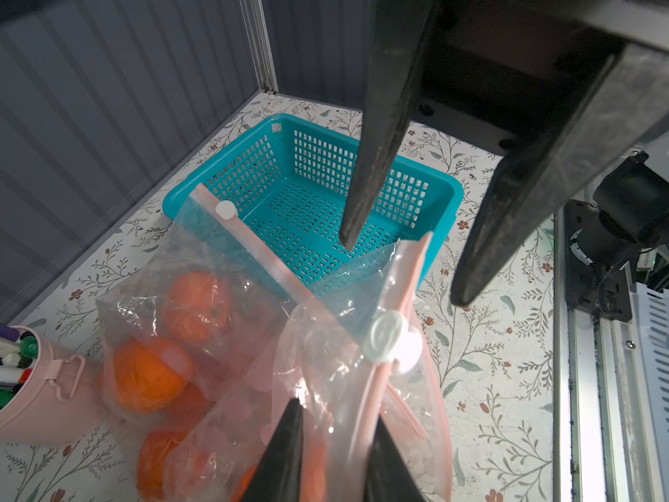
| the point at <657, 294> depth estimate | 40.5 cm. |
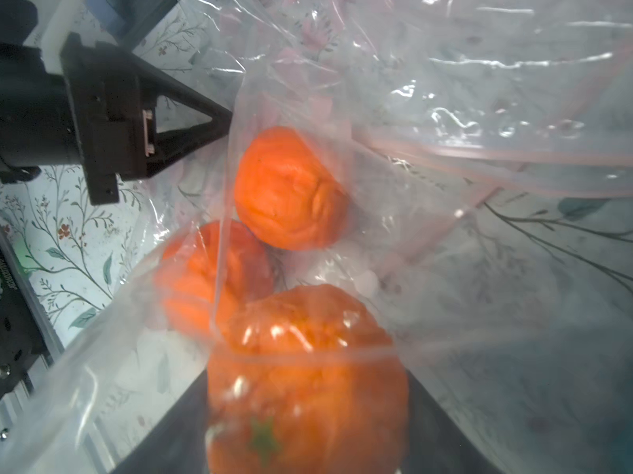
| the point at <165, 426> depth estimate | 6.7 cm. |
